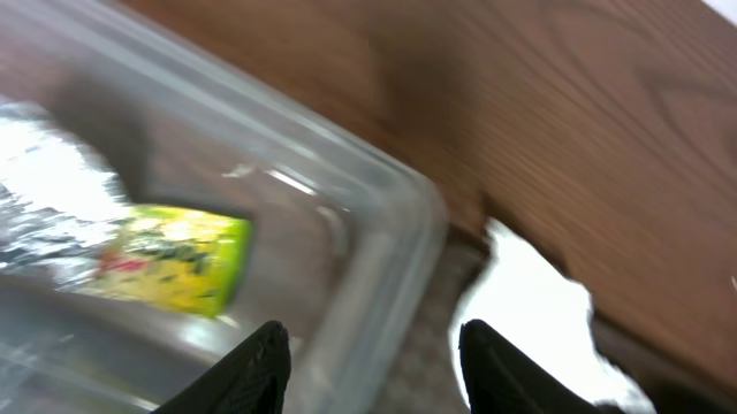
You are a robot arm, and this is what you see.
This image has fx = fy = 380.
Q: How far is the silver wrapper at pixel 62,194 from the end effector fingertips?
A: 7.3 inches
